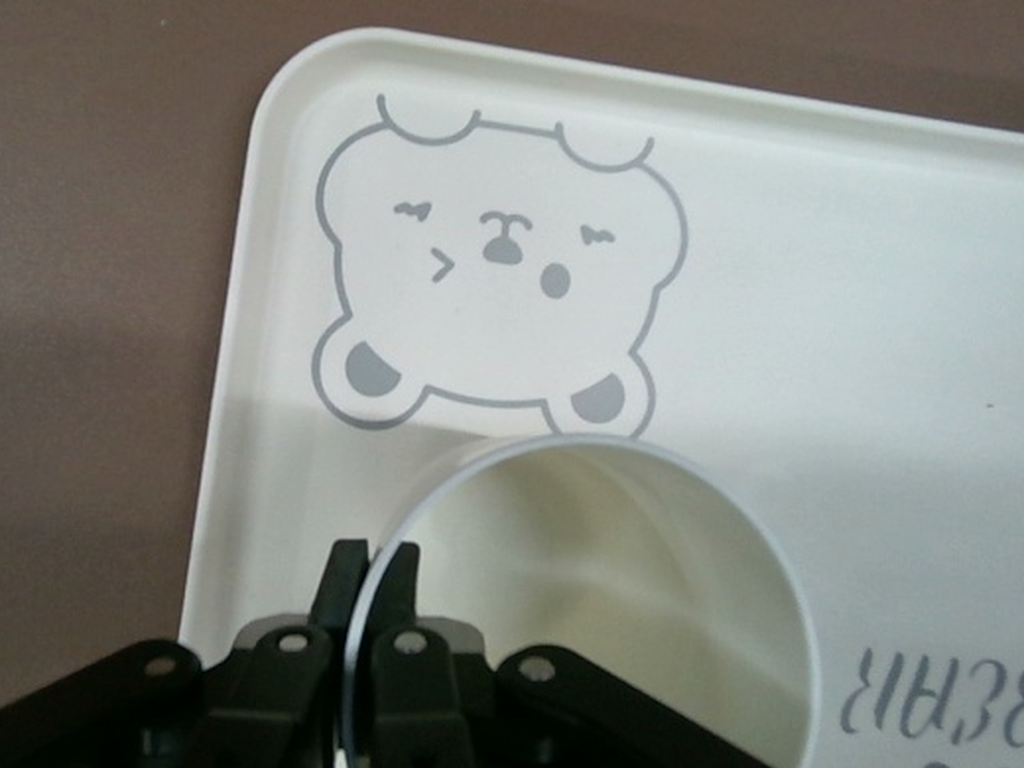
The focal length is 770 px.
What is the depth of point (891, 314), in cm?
21.8
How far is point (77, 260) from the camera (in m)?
0.202
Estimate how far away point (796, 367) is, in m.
0.214
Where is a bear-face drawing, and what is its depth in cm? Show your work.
Position in the image: (507, 258)
Endpoints: (335, 260), (678, 270)
Size in pixels = sqrt((678 - 335)^2 + (270 - 260)^2) = 343 px
Physical size: about 9.5 cm
Depth = focal length * physical size / size in pixels = 770 * 9.5 / 343 = 21.3 cm
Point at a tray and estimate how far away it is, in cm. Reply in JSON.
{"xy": [778, 288], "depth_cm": 21.5}
